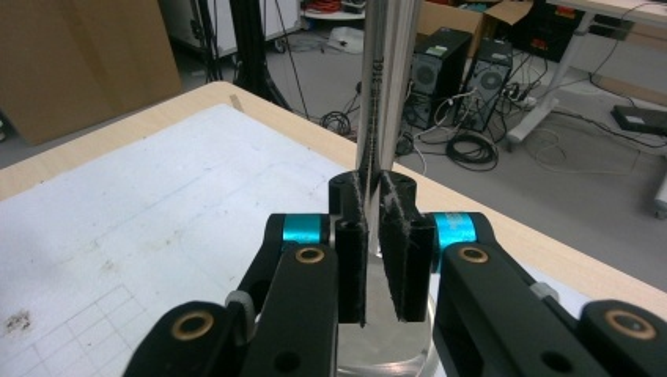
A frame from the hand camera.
Need to know if the spot at column 307, row 193 is further from the camera than the spot at column 217, row 261. (Y/N) Answer: Y.
What is the distance between the spot at column 54, row 85 and the spot at column 307, row 193, measured point to point? Answer: My estimate is 1547 millimeters.
Tell me the distance from the viewpoint to the spot at column 254, row 294. Answer: Roughly 72 millimeters from the viewpoint.
I'd like to know the distance between the spot at column 409, row 222 and the spot at column 254, row 294. Answer: approx 38 millimeters
What's the depth of the spot at column 409, row 222 in this frame? Answer: 80 millimeters.
